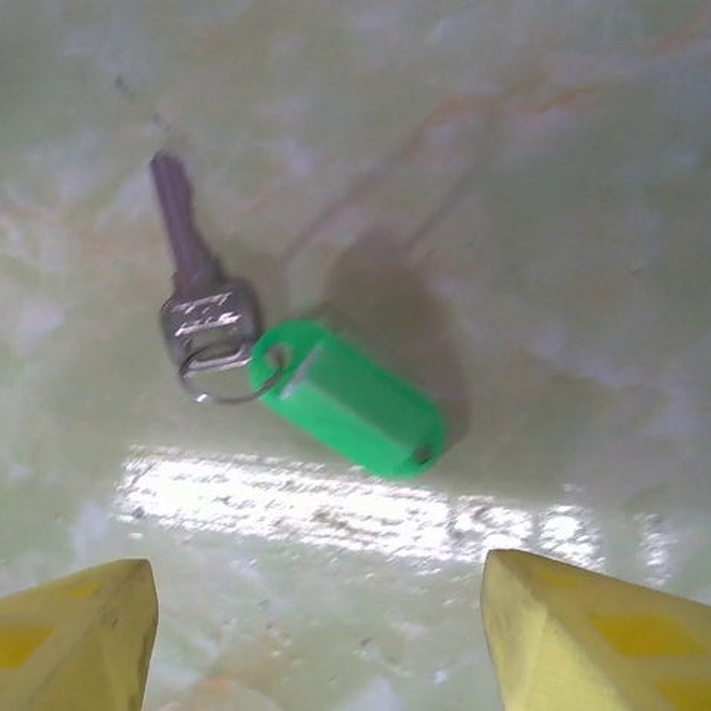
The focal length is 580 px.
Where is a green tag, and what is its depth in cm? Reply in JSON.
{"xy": [335, 393], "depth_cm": 12.9}
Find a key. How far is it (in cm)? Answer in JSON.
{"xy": [209, 319], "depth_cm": 13.9}
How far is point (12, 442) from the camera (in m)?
0.16
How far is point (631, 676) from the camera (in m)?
0.06
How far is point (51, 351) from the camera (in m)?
0.15
